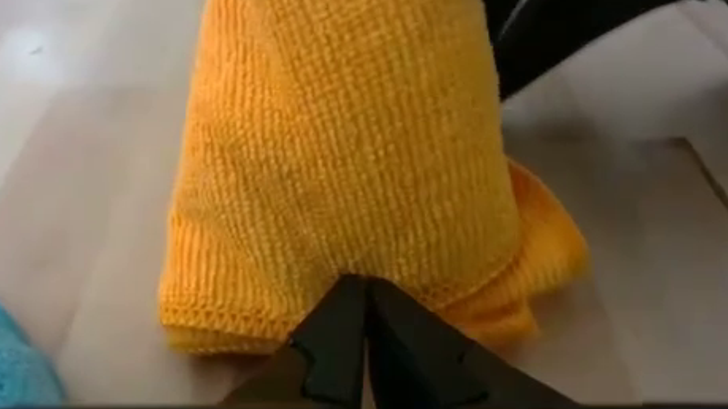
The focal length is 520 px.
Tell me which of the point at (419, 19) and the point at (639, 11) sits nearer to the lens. The point at (419, 19)
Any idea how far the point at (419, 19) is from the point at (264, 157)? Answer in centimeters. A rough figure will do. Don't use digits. Four centimetres
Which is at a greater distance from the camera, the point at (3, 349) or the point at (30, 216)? The point at (30, 216)
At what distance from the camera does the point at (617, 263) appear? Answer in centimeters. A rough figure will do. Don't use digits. Fourteen centimetres
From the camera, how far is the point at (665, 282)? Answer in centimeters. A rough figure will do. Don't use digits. Fourteen centimetres
